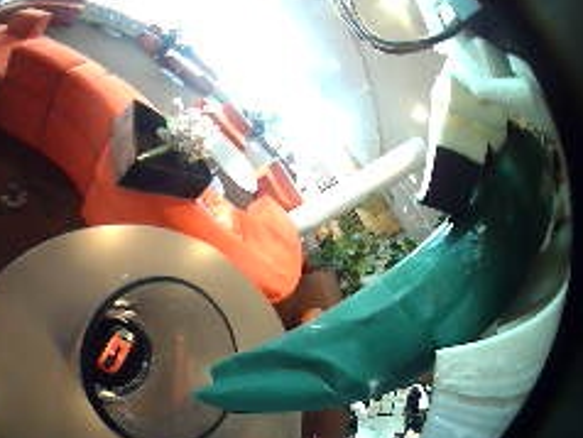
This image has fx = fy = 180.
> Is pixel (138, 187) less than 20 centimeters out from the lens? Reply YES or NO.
NO
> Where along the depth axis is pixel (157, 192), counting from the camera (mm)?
553 millimeters
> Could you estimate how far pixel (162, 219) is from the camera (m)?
0.579 meters
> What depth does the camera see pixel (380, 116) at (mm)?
4293 millimeters
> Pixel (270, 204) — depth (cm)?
256.6 centimeters
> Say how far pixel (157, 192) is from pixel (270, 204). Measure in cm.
202.6 centimeters
